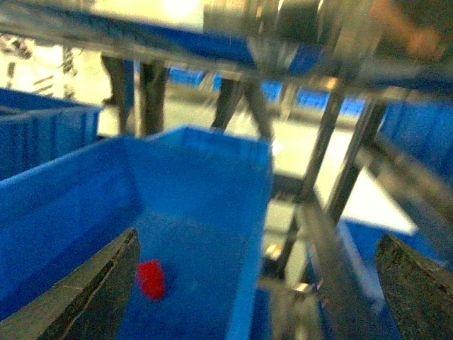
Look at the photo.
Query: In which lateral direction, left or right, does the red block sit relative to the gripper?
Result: Left
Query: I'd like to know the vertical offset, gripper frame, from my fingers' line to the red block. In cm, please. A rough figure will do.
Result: Down 28 cm
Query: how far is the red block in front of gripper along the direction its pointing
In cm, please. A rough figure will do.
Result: 21 cm
